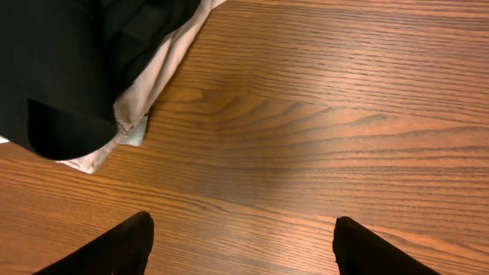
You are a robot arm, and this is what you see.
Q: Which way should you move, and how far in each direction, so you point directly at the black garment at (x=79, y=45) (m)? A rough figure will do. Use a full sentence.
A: The sideways and vertical offset from the gripper's axis to the black garment at (x=79, y=45) is 0.10 metres left and 0.06 metres up.
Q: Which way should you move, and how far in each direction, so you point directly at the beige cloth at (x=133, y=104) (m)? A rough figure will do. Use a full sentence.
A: The sideways and vertical offset from the gripper's axis to the beige cloth at (x=133, y=104) is 0.09 metres left and 0.01 metres up.
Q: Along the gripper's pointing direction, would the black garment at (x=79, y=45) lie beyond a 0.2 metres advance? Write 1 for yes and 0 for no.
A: 0
